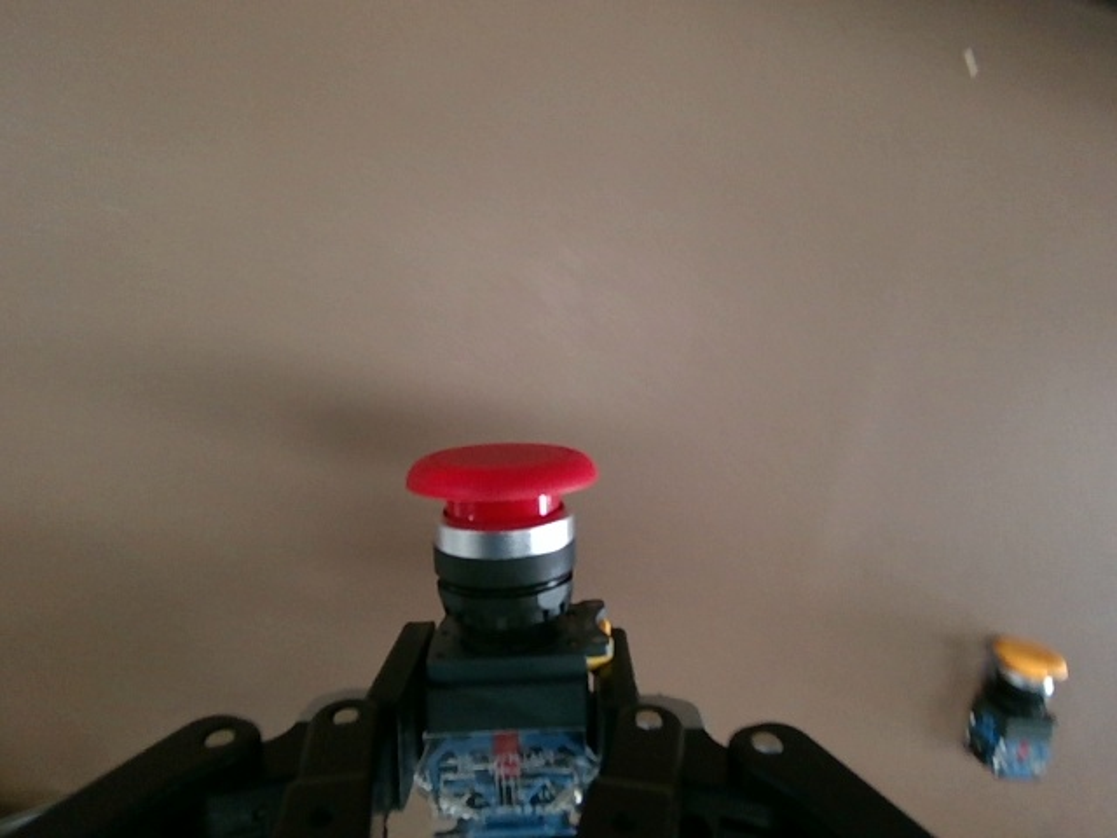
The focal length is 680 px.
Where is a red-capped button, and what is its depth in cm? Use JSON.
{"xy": [507, 484], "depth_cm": 13.1}
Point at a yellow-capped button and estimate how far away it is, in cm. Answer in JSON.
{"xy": [1021, 659], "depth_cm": 42.0}
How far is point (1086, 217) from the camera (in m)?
0.41
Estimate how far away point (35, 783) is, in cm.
38.3
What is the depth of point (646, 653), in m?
0.41
